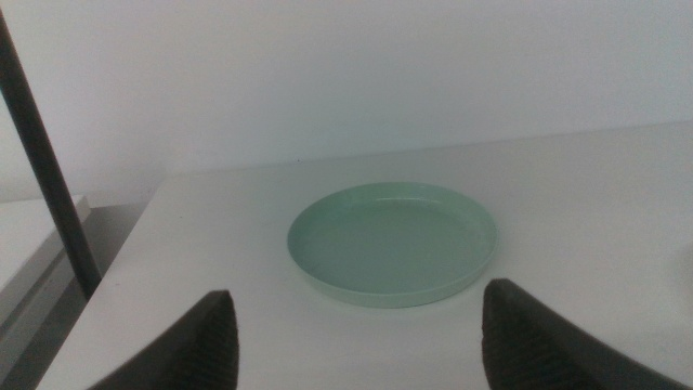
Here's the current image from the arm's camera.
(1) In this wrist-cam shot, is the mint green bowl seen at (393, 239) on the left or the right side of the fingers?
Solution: Right.
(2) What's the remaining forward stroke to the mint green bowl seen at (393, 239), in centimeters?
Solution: 32.2 cm.
